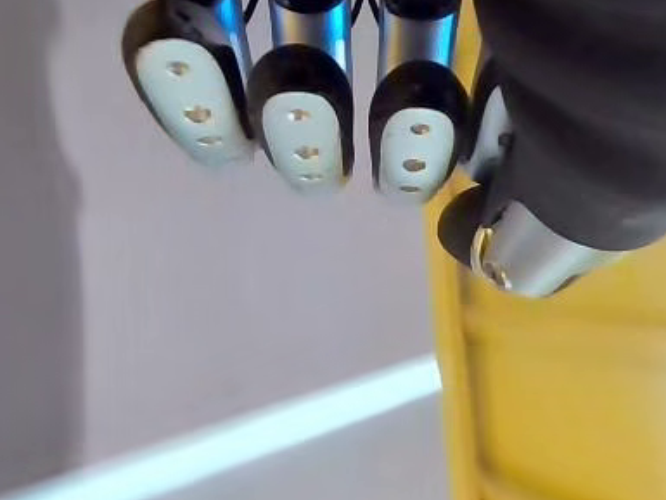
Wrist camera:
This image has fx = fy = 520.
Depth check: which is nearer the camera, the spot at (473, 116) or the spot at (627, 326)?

The spot at (473, 116) is closest.

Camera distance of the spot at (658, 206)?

6.6 centimetres or so.

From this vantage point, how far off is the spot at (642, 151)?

6.2 centimetres.

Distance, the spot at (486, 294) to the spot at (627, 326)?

I get 6.4 centimetres.

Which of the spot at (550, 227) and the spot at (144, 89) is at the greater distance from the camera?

My answer is the spot at (144, 89).

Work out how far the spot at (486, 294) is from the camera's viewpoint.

Roughly 24.2 centimetres.

